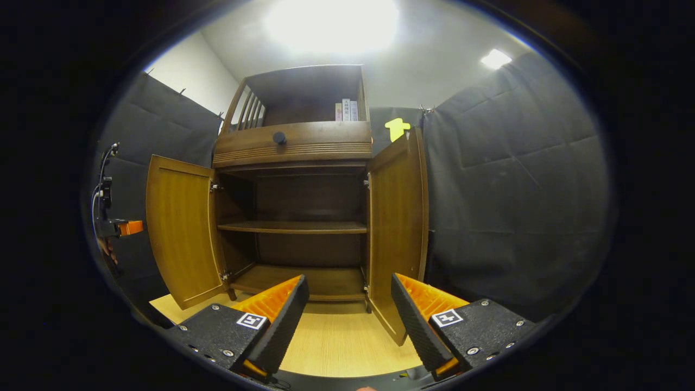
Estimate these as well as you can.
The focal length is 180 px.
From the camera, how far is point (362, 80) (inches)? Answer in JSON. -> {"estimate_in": 22.5}
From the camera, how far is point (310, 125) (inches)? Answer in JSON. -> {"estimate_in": 20.0}
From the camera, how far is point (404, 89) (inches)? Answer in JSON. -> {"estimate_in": 49.2}
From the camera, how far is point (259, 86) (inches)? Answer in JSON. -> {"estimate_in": 24.3}
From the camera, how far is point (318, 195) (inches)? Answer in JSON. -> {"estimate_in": 32.3}
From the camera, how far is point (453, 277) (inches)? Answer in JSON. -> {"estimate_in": 28.6}
